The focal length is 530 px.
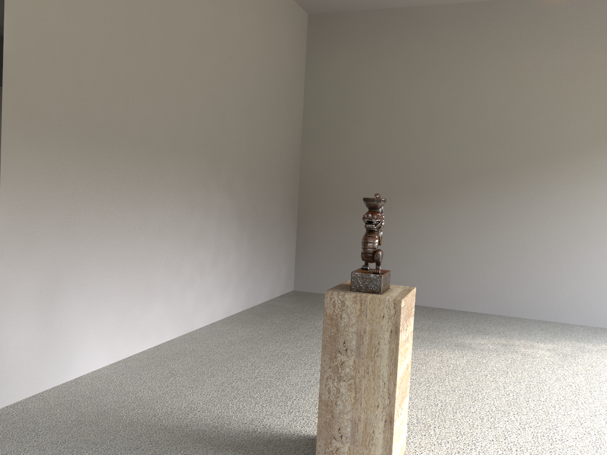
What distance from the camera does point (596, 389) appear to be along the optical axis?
3.10 meters

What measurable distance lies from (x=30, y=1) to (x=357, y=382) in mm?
2217

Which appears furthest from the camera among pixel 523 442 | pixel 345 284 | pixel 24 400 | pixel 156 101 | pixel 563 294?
pixel 563 294

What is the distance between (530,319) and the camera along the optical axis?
194 inches

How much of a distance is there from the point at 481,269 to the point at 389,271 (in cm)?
334

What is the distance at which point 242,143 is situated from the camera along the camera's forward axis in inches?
175

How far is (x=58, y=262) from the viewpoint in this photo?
268 centimetres

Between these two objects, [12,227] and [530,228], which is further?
[530,228]

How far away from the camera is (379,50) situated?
540cm

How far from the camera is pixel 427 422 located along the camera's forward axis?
99.0 inches

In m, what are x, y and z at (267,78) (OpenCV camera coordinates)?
(-0.33, -1.32, 4.82)

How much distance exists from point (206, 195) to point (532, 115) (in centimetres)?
312

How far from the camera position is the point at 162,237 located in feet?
11.4

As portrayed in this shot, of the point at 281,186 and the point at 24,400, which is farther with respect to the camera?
the point at 281,186

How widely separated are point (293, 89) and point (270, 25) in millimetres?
778

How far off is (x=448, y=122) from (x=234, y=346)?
309cm

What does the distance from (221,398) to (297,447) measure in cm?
61

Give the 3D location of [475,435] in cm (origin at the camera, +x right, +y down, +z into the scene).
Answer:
(78, 97, 240)

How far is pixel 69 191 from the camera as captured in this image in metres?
2.71

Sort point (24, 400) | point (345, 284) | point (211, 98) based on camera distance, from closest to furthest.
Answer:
point (345, 284) < point (24, 400) < point (211, 98)

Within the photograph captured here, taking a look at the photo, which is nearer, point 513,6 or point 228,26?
point 228,26

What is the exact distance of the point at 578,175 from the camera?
4.79 metres

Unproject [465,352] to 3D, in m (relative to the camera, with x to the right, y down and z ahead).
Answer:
(1.15, 0.92, 3.72)
